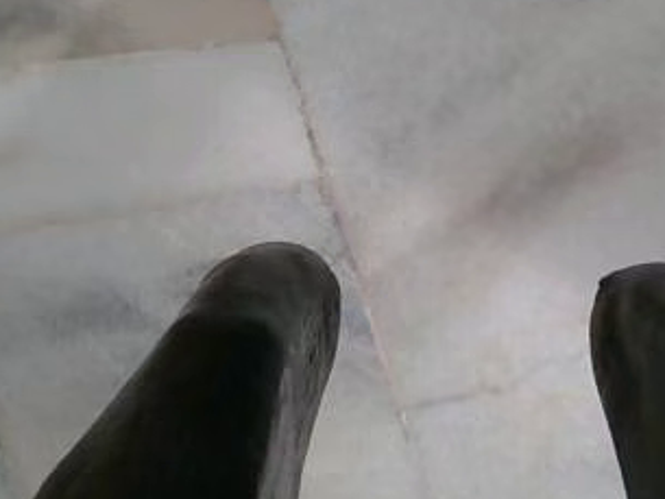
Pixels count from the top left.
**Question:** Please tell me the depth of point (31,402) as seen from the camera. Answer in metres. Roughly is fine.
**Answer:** about 0.68 m

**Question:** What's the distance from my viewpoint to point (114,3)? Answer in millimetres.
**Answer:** about 704 mm

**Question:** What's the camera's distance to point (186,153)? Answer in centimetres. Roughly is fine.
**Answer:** about 69 cm

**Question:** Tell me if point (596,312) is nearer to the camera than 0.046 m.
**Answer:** no

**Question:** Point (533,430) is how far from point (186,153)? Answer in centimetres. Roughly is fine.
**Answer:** about 34 cm

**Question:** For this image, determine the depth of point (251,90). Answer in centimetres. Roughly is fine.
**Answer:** about 70 cm

